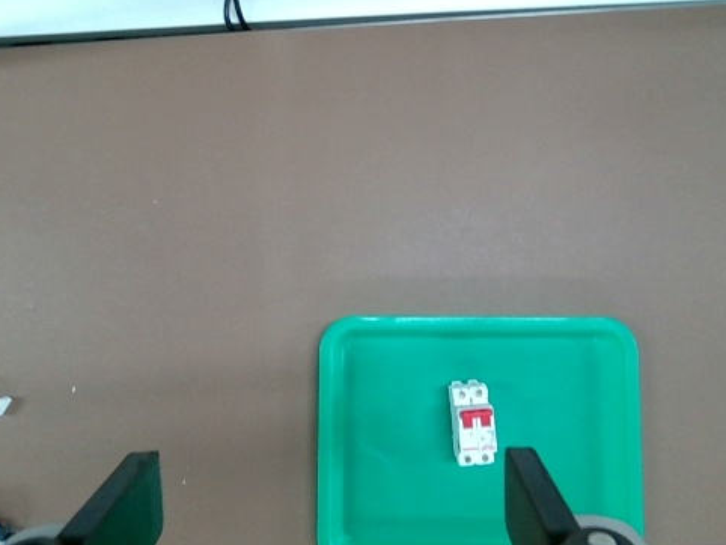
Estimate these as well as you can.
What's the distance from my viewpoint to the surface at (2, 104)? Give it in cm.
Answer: approx. 66.9 centimeters
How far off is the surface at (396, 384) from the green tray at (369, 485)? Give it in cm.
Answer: approx. 11.1 centimeters
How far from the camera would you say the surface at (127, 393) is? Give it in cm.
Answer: approx. 64.6 centimeters
